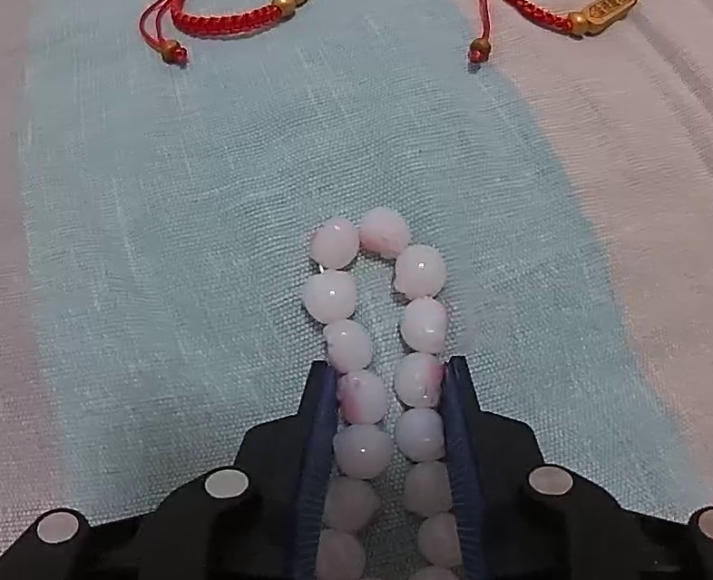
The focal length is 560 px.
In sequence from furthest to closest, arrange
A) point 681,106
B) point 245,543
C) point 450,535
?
point 681,106
point 450,535
point 245,543

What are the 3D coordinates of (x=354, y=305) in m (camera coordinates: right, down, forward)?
(-0.001, 0.003, 0.124)

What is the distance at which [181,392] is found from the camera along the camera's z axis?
0.117 m

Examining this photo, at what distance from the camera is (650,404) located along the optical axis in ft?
0.385

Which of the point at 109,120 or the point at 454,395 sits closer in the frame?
the point at 454,395

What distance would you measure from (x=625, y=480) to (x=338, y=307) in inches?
3.00

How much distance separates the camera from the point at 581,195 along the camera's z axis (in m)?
0.137

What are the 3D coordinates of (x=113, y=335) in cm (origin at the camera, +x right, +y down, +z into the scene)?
(-5.6, 1.1, 12.1)

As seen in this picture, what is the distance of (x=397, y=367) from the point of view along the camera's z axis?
0.120 m

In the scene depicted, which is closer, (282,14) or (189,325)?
(189,325)

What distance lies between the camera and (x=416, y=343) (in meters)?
0.120

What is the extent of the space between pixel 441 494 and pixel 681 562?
5.4 centimetres

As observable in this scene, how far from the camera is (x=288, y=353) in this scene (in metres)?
0.121

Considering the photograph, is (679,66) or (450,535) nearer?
(450,535)

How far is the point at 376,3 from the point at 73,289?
5.02 inches

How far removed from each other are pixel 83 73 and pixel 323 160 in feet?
0.295

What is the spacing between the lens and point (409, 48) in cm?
15.6

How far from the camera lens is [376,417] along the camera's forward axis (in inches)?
4.56

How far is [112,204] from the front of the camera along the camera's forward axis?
0.442 feet

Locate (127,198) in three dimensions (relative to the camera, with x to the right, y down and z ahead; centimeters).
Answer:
(-6.0, -2.3, 13.6)

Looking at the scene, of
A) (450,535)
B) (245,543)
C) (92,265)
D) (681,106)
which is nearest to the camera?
(245,543)

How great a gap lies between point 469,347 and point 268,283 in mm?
48

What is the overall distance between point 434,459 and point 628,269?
0.068 metres
